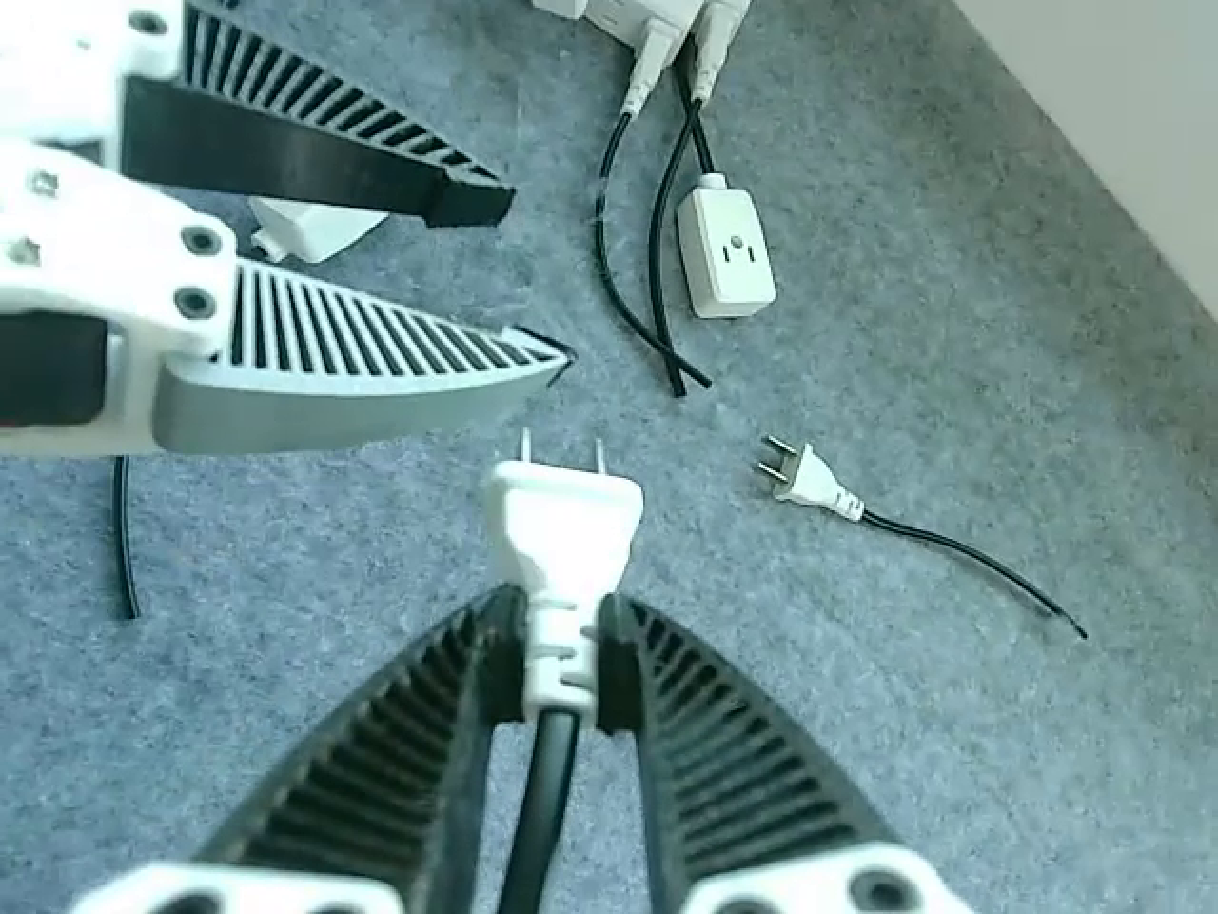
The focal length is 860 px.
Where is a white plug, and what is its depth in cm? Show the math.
Location: (726, 256)
Edge pixels: (707, 176), (738, 317)
Apparent span = √((738 − 707)² + (317 − 176)²) = 144 px
True span ≈ 5.5 cm
Depth = focal length × true span ÷ apparent span = 860 × 5.5 ÷ 144 = 32.8 cm
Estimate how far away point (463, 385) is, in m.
0.137
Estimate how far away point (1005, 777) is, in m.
0.351
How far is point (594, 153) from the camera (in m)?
0.332
